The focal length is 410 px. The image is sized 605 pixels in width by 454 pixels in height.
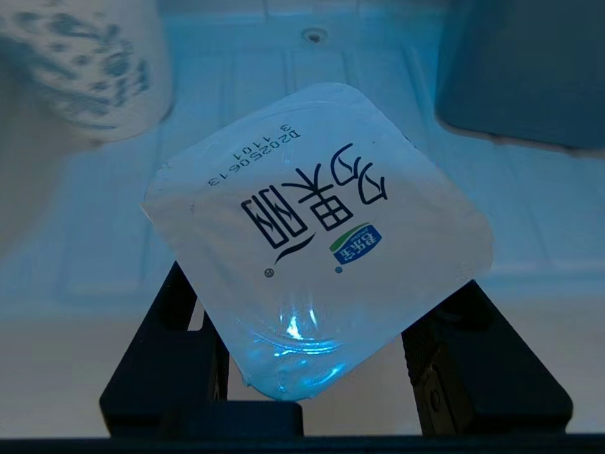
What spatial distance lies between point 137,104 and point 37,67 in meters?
0.039

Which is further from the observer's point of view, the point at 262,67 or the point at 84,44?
the point at 262,67

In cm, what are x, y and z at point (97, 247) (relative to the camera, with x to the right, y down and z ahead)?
(-8.2, 0.8, 15.9)

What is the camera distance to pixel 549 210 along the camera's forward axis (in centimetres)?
17.2

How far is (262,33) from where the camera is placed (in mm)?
218

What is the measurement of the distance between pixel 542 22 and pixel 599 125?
5.8cm

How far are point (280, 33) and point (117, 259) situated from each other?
14.4 cm

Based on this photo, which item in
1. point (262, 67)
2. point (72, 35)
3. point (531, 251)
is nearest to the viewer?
point (72, 35)

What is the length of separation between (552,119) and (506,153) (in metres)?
0.021

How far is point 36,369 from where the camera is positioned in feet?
0.447

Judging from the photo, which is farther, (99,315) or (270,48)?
(270,48)

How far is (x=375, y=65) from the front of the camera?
8.21 inches

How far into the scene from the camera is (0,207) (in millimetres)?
161

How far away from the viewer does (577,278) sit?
15.9cm

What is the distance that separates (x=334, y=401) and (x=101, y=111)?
5.71 inches

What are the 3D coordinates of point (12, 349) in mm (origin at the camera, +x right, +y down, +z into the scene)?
(-103, 43, 138)

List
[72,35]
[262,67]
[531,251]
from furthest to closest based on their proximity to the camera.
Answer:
1. [262,67]
2. [531,251]
3. [72,35]

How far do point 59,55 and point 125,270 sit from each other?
8.1 centimetres

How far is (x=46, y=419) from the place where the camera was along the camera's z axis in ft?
0.427

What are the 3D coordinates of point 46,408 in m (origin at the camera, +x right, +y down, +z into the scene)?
(-0.086, 0.061, 0.131)

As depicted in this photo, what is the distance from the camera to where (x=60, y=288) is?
0.150 m

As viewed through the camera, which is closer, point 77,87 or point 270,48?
point 77,87

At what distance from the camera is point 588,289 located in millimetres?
157
